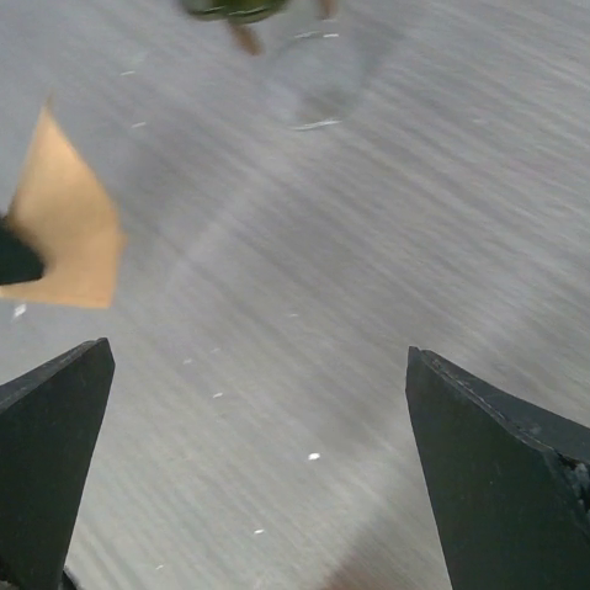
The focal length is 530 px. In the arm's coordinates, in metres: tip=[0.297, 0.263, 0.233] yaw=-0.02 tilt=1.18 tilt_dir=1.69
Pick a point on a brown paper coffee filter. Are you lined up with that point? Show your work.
Brown paper coffee filter: pixel (62, 217)
Going straight down, the gripper lands at: (367, 407)
Error right in the picture ≈ -0.145 m
Error up in the picture ≈ 0.097 m
Picture right, in the arm's axes = (cos(yaw), sin(yaw)) = (cos(-0.02), sin(-0.02)) = (1.000, -0.020)
Picture up, in the arm's axes = (-sin(yaw), cos(yaw)) = (0.020, 1.000)
Move = error right × picture right + error up × picture up = -0.145 × (1.000, -0.020) + 0.097 × (0.020, 1.000) = (-0.143, 0.100) m
New position = tip + move = (0.297, 0.263) + (-0.143, 0.100) = (0.154, 0.363) m
Distance to move = √((-0.143)² + 0.100²) = 0.174 m
Lined up (within 0.02 m)? 0.174 ≥ 0.02, so no
